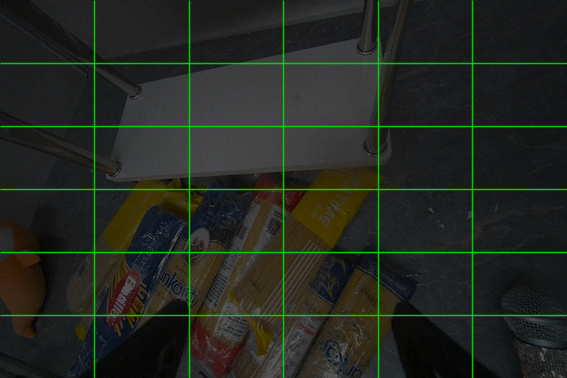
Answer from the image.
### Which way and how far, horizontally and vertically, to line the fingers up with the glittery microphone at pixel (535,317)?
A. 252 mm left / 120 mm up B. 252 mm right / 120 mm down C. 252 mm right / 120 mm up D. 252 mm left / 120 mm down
B.

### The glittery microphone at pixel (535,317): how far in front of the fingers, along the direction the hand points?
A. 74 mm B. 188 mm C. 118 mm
A.

